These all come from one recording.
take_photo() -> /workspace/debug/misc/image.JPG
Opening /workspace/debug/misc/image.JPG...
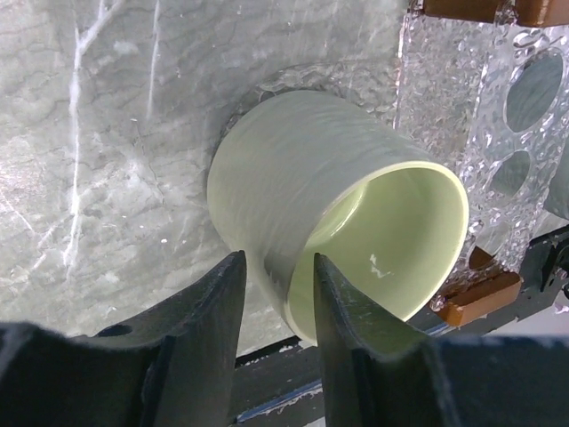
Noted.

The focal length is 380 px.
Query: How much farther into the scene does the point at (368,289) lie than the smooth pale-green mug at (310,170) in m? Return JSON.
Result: {"estimate_m": 0.049}
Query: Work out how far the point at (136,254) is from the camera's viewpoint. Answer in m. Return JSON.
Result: {"estimate_m": 0.210}
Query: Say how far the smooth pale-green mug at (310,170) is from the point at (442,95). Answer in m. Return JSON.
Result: {"estimate_m": 0.116}
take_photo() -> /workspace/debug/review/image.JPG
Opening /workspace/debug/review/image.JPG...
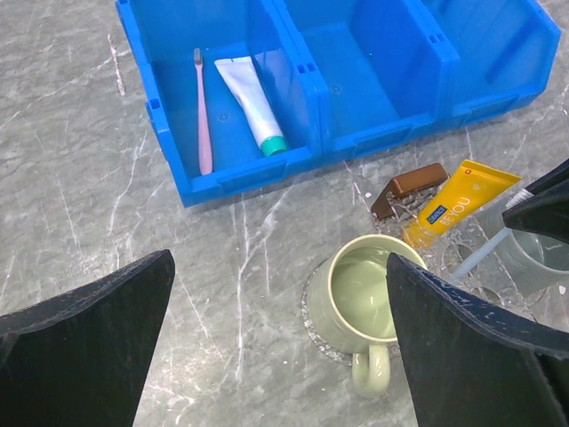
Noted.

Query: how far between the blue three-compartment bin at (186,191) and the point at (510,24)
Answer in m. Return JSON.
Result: {"estimate_m": 0.446}
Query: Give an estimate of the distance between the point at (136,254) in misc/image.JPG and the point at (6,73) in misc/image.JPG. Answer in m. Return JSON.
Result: {"estimate_m": 0.101}
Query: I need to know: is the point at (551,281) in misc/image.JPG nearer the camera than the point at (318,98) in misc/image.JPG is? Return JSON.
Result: {"estimate": false}
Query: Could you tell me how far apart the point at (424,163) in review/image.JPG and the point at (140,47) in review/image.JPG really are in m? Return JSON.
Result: {"estimate_m": 0.343}
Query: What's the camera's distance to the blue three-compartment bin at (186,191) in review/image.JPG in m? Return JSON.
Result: {"estimate_m": 0.373}
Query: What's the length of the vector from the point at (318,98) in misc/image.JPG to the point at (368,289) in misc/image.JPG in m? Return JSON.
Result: {"estimate_m": 0.099}
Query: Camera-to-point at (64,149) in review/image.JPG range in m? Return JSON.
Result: {"estimate_m": 0.446}
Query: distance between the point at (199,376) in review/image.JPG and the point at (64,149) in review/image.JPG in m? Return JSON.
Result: {"estimate_m": 0.298}
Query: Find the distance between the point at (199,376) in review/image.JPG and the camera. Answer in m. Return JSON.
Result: {"estimate_m": 0.364}
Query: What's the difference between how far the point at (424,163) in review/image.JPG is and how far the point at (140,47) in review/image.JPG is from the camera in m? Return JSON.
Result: {"estimate_m": 0.107}
